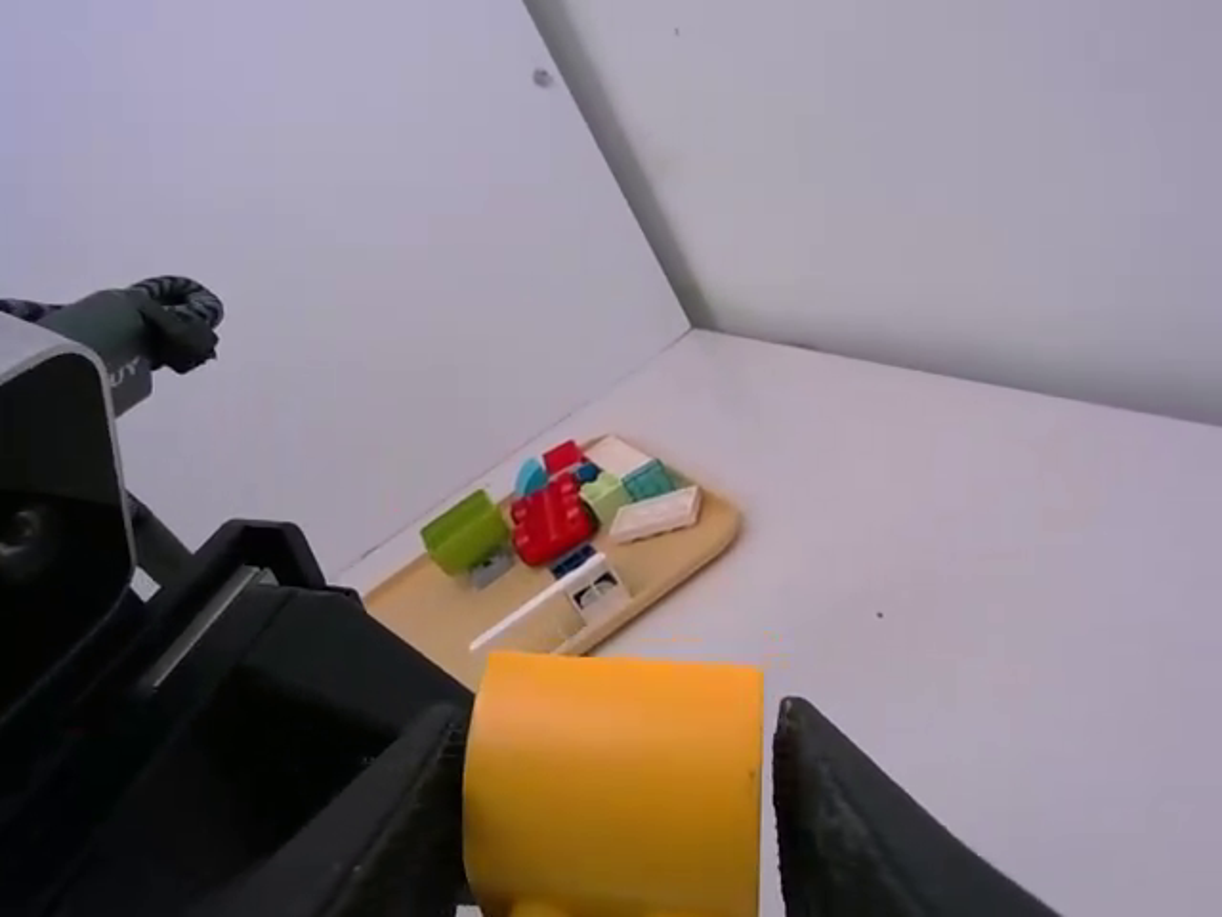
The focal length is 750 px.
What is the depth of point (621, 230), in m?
0.796
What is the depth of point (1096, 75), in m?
0.339
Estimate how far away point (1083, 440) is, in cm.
39.4
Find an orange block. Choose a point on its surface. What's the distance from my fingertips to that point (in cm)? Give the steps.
Where the fingertips would meet: pixel (618, 742), depth ~ 9.5 cm
Orange block: pixel (615, 784), depth ~ 7.8 cm
Forward = object depth - fingertip depth = 7.8 - 9.5 = -1.7 cm
Right of the fingertips ~ 0.0 cm
Down from the fingertips ~ -0.2 cm
Distance = sqrt(forward**2 + right**2 + down**2) = sqrt((-1.7)**2 + 0.0**2 + (-0.2)**2) = 1.7 cm
